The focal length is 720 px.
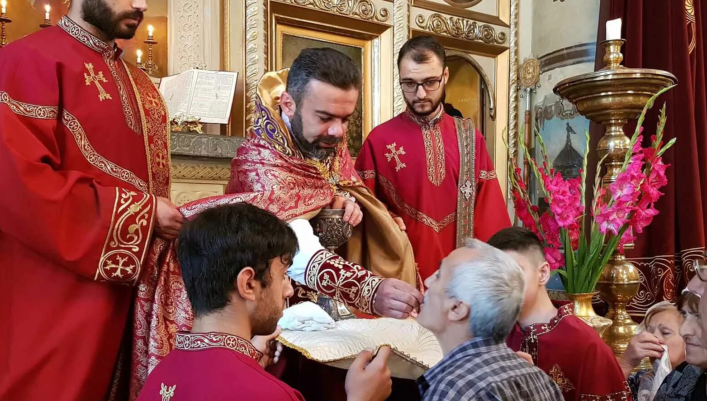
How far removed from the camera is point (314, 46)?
577 centimetres

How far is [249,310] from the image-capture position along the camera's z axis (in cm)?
160

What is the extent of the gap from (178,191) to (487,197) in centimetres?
226

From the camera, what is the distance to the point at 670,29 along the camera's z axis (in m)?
5.17

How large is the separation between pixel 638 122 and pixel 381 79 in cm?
293

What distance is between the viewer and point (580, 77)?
3.69m

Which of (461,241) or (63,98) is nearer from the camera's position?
(63,98)

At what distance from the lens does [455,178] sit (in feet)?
11.7

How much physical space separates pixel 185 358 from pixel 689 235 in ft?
14.7

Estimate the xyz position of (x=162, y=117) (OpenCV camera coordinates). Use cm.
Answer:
(-66, -28, 251)

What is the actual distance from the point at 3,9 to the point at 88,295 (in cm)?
313

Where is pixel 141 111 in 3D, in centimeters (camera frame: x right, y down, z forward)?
(-69, -29, 239)

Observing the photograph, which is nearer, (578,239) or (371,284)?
(371,284)

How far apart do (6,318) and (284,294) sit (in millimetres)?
980

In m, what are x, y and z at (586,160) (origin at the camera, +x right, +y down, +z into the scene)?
(1.13, -0.19, 3.45)

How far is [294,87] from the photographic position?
7.97 feet

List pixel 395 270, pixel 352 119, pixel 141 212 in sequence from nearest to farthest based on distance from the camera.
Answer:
pixel 141 212 → pixel 395 270 → pixel 352 119

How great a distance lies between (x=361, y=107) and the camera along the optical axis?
5.87 meters

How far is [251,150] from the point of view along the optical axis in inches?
98.7

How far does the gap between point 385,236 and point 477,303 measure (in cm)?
97

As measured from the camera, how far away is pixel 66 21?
2.32 meters

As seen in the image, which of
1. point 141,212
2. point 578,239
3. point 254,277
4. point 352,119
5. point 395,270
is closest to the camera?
point 254,277

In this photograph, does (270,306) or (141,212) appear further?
(141,212)
